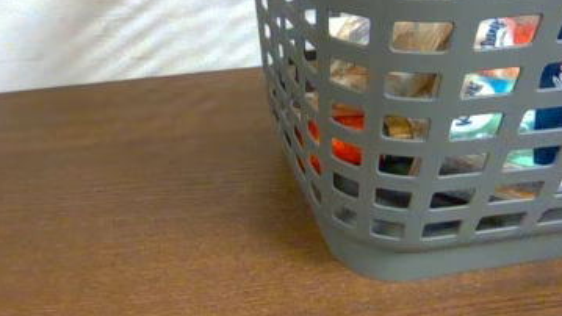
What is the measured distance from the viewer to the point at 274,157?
455 millimetres

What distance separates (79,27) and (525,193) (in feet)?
1.531

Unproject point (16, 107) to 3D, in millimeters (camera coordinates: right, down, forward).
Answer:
(-300, -60, 544)

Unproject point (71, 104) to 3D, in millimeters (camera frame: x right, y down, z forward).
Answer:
(-234, -62, 546)

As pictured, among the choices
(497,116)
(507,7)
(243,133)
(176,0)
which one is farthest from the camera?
(176,0)

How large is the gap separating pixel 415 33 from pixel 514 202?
116 mm

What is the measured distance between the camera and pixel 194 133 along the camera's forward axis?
49.0cm

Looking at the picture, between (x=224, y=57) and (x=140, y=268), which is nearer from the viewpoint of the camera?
(x=140, y=268)

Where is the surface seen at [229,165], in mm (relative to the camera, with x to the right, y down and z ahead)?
(-46, 6, 445)

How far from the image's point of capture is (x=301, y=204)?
1.307 ft

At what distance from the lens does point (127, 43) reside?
0.573 meters

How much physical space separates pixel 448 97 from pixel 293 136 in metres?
0.155

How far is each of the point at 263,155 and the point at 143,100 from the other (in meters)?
0.176

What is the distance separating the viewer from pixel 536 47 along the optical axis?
0.239 meters

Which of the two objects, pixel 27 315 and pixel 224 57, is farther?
pixel 224 57

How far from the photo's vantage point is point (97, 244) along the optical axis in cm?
35.4

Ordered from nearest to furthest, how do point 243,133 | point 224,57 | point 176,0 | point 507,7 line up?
point 507,7 < point 243,133 < point 176,0 < point 224,57

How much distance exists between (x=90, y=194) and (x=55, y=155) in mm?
82

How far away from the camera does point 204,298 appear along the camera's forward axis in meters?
0.315

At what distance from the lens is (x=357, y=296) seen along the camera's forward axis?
12.63 inches

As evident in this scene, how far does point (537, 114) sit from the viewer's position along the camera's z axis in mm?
277

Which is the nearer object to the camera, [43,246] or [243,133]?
[43,246]
